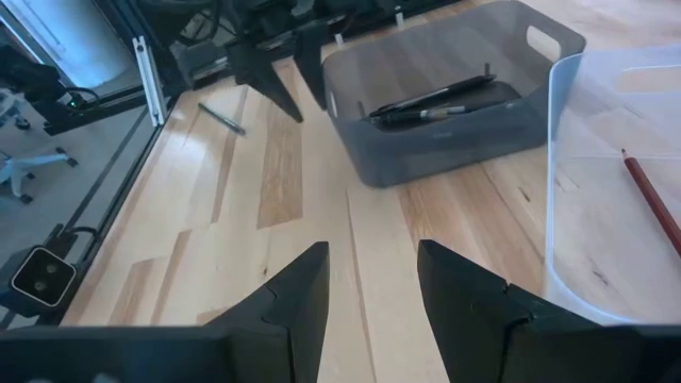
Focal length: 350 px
Lining my fingers up with the red pencil at 661,212 takes a sideways move of 19.7 centimetres right.
The pen at 228,121 is located 44.4 centimetres from the end effector's fingertips.
Counting only the direction the gripper points, the red pencil at 661,212 is ahead of the jaw tips by 10.8 centimetres.
